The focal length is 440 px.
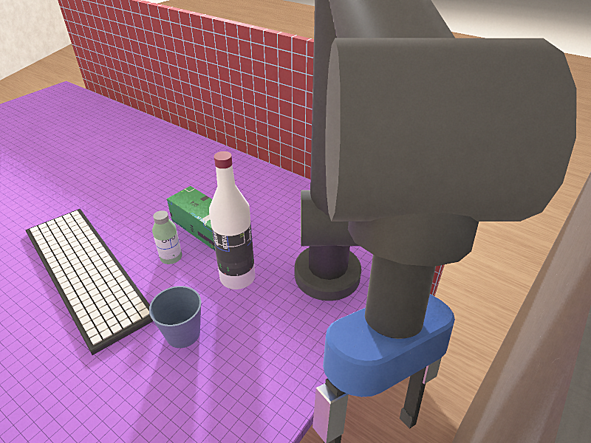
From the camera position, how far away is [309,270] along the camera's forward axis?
90.7cm

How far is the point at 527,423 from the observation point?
0.277m

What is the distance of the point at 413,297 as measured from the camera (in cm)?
29.6

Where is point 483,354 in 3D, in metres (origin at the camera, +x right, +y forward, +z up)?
(0.703, 1.631, -0.499)

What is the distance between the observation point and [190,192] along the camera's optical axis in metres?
1.059

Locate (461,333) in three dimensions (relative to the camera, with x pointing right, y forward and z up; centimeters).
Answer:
(64.8, 170.5, -43.7)

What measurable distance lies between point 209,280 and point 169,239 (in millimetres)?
121

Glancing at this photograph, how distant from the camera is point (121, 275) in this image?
924 mm

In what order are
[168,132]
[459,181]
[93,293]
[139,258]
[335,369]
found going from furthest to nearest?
1. [168,132]
2. [139,258]
3. [93,293]
4. [335,369]
5. [459,181]

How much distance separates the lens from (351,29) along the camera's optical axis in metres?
0.324

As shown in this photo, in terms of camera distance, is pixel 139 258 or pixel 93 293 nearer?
pixel 93 293

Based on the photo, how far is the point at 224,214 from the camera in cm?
79.1

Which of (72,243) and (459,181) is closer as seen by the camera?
(459,181)

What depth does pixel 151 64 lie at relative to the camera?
1.501m

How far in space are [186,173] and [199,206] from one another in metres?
0.265

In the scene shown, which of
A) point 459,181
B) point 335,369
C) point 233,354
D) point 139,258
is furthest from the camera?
point 139,258

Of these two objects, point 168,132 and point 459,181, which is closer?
point 459,181

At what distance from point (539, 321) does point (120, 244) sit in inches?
34.16

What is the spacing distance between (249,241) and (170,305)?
0.623 ft

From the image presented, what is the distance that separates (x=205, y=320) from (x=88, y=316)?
0.733 ft

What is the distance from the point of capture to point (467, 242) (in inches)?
10.57

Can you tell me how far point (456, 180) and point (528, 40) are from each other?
92mm

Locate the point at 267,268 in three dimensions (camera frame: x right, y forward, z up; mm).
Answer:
(-63, 960, -103)
